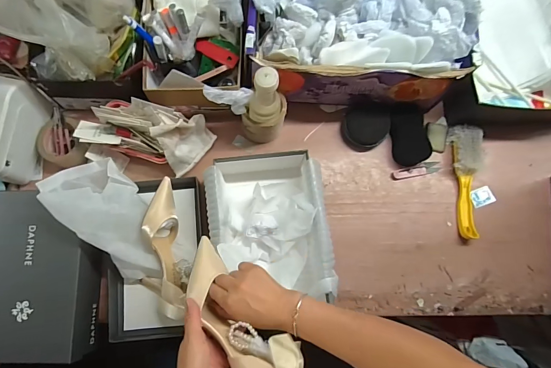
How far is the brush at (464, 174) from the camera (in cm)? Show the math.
Edge pixels: (466, 125), (466, 242)
Real span across the line of sight ~ 23.2 cm
Span in the image = 242 - 125 = 117 px
Focal length ~ 320 px
Distance = focal length * real span / span in the image = 320 * 23.2 / 117 = 63.5 cm
